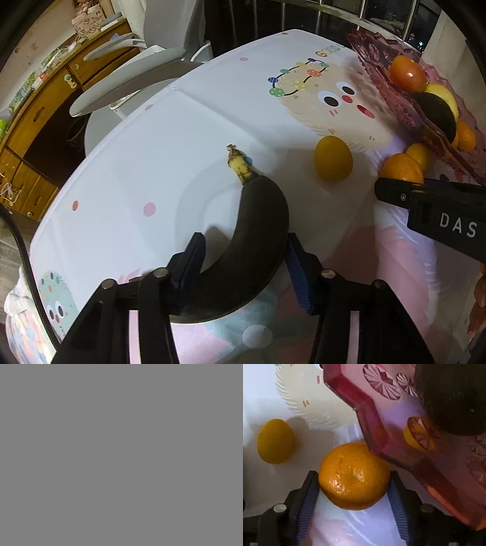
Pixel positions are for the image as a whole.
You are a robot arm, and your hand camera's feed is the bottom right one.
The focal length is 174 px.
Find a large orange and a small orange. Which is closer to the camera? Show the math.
Large orange: pixel (354, 476), depth ≈ 9.7 cm
Small orange: pixel (275, 440), depth ≈ 12.4 cm
Depths: 9.7 < 12.4
Closer to the camera: large orange
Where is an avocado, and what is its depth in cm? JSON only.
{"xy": [457, 384], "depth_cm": 7.0}
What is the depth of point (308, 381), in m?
0.17
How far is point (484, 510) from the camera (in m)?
0.05
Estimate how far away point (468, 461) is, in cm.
8.1
